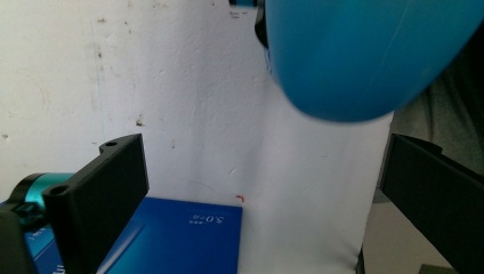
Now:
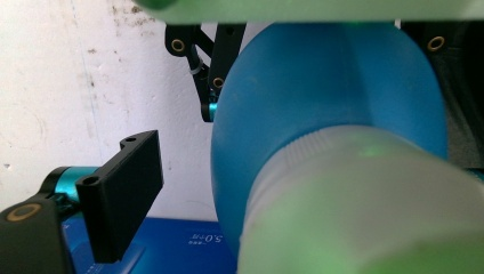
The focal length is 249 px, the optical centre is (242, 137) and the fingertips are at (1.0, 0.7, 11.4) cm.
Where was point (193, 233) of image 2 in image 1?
[193, 214]
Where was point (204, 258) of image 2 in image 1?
[205, 237]
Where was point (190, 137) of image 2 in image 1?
[196, 115]
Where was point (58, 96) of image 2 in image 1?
[64, 66]
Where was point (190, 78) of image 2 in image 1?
[200, 54]
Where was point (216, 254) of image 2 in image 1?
[217, 233]
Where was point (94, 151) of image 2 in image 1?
[96, 125]
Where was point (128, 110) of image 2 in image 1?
[134, 84]
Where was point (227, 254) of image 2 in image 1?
[229, 234]
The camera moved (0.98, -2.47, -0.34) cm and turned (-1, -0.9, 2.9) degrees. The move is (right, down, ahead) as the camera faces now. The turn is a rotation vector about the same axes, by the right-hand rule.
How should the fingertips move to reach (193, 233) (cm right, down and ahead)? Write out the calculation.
In image 1: (193, 214)
Lens distortion: small
Without the rotation = (193, 214) rotated by (1, 0.9, -2.9) degrees = (201, 211)
Parallax in y = 211 - 233 = -22 px
Pixels from centre = 211 - 137 = 74 px
Depth = (focal length · move down - pixels from centre · move ahead) / parallax = (249 · (-2.47) - 74 · (-0.34)) / (-22) = (-615.03 - (-25.16)) / (-22) = -589.87 / (-22) = 26.8 cm
Right of the camera = (x - centre x) · depth / focal length = (193 - 242) · 26.8 / 249 = -5.3 cm
Down from the camera = (y - centre y) · depth / focal length = (233 - 137) · 26.8 / 249 = 10.3 cm
Offset = (right, down, depth) - fingertips = (-5.3, 10.3, 26.8) - (1.0, 0.7, 11.4) = (-6.3, 9.6, 15.4) cm
Is that point where the fingertips would close? no
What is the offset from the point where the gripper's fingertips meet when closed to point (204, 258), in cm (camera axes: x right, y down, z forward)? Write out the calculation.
In image 1: (205, 237)
Lens distortion: small
Without the rotation = (205, 237) rotated by (1, 0.9, -2.9) degrees = (214, 233)
Parallax in y = 233 - 258 = -25 px
Pixels from centre = 233 - 137 = 96 px
Depth = (focal length · move down - pixels from centre · move ahead) / parallax = (249 · (-2.47) - 96 · (-0.34)) / (-25) = (-615.03 - (-32.64)) / (-25) = -582.39 / (-25) = 23.3 cm
Right of the camera ≈ -3.5 cm
Down from the camera ≈ 11.5 cm
Offset = (right, down, depth) - fingertips = (-3.5, 11.5, 23.3) - (1.0, 0.7, 11.4) = (-4.5, 10.8, 11.9) cm
Is that point where the fingertips would close? no
